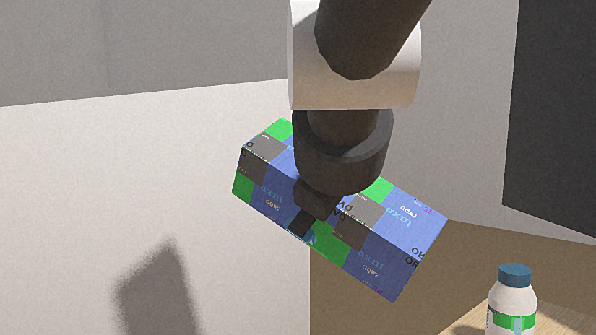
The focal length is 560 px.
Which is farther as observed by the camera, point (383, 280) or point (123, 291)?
point (123, 291)

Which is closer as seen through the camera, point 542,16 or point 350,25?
point 350,25

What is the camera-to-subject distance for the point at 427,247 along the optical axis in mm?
496

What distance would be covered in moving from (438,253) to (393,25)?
2.47 metres

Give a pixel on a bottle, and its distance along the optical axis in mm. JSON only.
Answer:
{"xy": [511, 310], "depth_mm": 543}

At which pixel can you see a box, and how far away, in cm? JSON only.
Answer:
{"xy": [357, 227], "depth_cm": 50.3}

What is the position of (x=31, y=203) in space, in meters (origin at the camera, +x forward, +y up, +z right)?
(0.614, -0.039, -0.293)

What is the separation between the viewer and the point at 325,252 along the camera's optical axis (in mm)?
542

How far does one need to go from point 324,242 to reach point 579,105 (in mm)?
294

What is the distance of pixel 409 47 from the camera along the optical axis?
30.9cm

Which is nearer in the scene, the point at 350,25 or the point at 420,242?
the point at 350,25

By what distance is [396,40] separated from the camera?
271 mm

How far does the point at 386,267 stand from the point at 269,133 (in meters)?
0.17

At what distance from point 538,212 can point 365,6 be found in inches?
18.77

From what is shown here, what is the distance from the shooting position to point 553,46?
0.59 m

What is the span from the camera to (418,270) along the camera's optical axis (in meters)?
2.43

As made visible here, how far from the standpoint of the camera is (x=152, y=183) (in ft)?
2.37

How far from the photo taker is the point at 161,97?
0.71 meters

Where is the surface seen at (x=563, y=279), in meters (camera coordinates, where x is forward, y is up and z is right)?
(2.333, -0.462, 1.089)
